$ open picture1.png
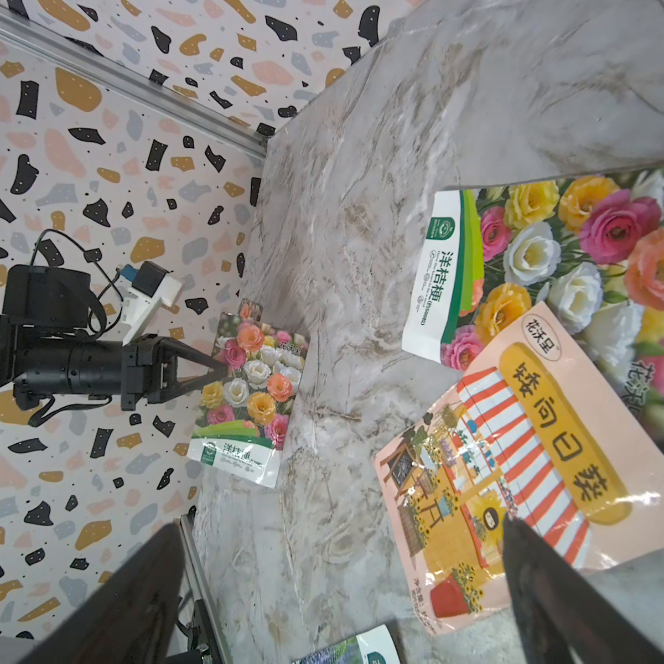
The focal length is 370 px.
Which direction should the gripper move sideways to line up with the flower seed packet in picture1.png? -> right
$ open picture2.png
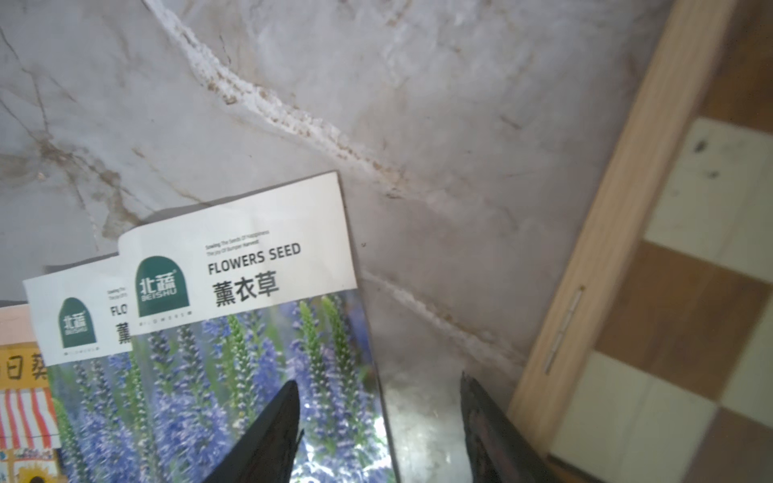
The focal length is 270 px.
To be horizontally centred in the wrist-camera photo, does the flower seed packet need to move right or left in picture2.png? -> right
